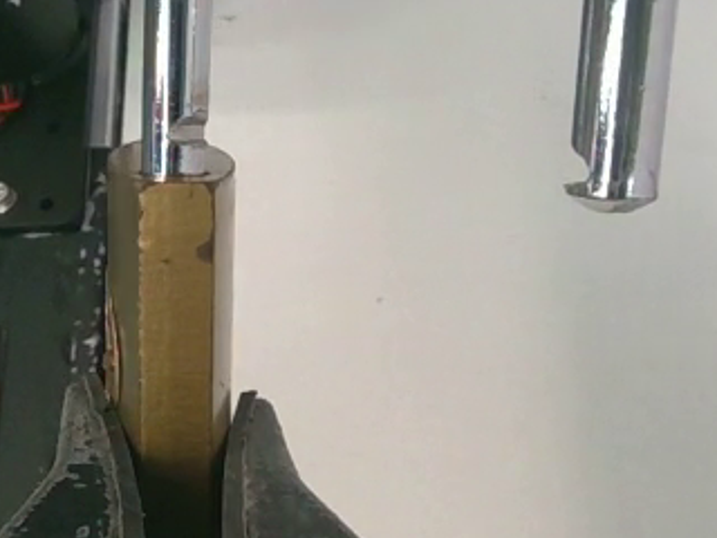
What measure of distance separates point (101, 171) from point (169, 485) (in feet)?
1.152

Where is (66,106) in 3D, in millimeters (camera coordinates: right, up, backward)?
(-135, 75, -433)

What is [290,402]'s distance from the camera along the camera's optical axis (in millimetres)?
393

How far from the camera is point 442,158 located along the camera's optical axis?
0.439 metres

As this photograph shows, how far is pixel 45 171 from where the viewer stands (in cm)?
42.0

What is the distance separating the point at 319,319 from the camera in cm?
40.8

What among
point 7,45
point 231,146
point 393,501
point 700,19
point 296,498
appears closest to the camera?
point 296,498

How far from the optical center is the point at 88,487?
0.320 feet

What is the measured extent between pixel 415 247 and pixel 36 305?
165 mm

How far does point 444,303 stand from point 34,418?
17.7cm

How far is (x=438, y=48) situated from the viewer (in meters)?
0.461

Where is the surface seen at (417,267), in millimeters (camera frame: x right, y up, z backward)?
(23, 0, -418)

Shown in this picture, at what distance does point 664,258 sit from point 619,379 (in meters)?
0.057

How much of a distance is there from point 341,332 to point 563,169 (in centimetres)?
12.1

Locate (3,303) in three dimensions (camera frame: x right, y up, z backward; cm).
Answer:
(-15.5, -1.5, -40.3)

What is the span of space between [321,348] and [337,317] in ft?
0.050

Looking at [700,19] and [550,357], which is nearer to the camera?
[550,357]

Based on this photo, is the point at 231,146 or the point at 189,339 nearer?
the point at 189,339

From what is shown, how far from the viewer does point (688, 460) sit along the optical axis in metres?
0.389

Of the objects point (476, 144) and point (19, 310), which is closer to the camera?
point (19, 310)

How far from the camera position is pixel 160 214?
0.108 meters

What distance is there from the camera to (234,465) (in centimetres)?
10.7

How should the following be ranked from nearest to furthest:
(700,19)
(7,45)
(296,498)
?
(296,498)
(7,45)
(700,19)
